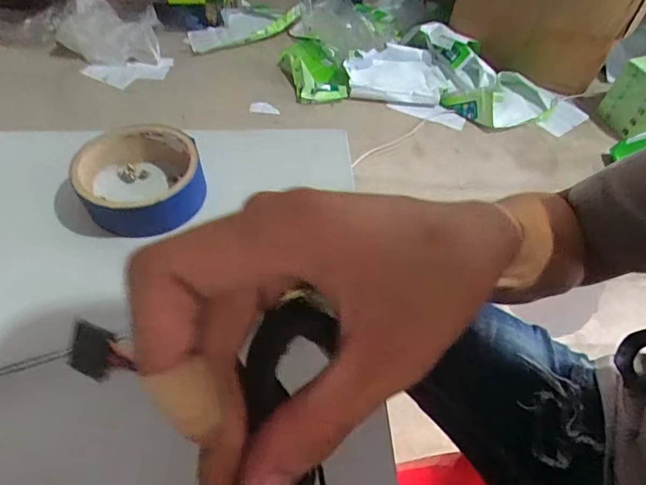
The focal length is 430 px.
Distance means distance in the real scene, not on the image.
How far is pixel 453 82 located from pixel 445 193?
2.228 feet

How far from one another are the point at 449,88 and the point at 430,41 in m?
0.34

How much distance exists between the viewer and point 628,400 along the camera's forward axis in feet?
1.39

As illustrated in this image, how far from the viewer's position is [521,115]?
1780 millimetres

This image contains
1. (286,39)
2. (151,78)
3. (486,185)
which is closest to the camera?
(486,185)

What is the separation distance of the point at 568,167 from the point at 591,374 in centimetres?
148.1

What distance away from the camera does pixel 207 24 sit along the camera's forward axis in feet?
6.12

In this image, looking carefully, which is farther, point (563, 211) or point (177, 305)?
point (563, 211)

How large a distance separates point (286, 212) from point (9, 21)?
2.38 metres

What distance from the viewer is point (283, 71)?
5.808ft

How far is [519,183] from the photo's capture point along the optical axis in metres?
1.59

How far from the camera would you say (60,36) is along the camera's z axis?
1.78 metres

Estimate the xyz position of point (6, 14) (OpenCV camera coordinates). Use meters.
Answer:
(-1.369, -0.986, 1.848)

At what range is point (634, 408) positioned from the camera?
1.362 feet

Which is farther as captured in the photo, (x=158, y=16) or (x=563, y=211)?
(x=158, y=16)

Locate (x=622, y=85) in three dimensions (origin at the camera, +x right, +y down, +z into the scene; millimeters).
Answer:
(1314, -690, 1874)

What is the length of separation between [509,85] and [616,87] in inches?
19.89

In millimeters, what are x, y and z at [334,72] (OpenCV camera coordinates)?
(53, -780, 1958)

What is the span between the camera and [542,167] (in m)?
1.66

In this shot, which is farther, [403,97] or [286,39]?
[286,39]

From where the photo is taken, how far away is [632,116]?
1.78 metres

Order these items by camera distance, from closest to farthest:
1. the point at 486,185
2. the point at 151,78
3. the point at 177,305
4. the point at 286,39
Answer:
the point at 177,305 < the point at 486,185 < the point at 151,78 < the point at 286,39

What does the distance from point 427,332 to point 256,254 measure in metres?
0.06
